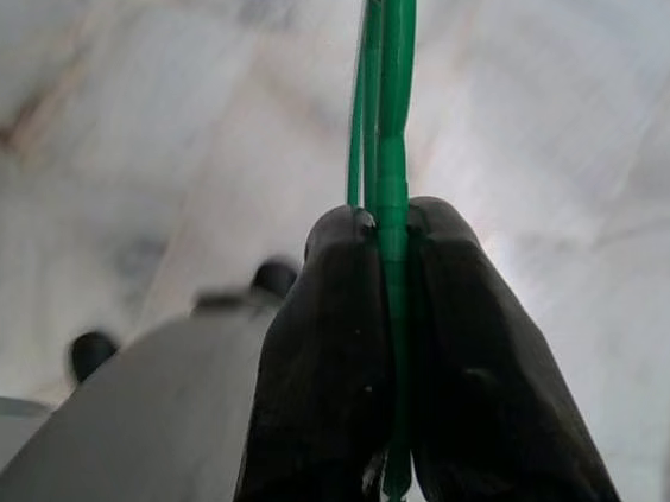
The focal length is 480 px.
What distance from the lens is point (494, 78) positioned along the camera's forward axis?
59.8cm

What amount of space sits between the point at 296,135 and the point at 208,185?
4.98 inches

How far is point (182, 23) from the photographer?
0.583m

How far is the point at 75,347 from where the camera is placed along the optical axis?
1.355 feet

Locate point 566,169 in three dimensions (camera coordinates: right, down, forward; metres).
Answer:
(0.293, -0.104, 0.612)

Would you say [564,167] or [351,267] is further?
[564,167]

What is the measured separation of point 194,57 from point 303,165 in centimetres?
19.1

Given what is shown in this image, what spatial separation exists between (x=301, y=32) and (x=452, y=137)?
0.749ft

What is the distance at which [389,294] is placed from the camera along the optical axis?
7.3 centimetres

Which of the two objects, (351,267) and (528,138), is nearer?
(351,267)

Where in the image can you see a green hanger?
[390,95]

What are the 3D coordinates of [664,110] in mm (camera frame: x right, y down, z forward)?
(418, -178, 611)

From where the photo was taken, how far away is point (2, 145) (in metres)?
0.583

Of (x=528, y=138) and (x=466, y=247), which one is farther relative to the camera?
(x=528, y=138)

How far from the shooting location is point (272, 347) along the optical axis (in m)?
0.063

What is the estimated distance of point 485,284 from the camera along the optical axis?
6.7 centimetres

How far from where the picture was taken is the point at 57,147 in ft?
1.919
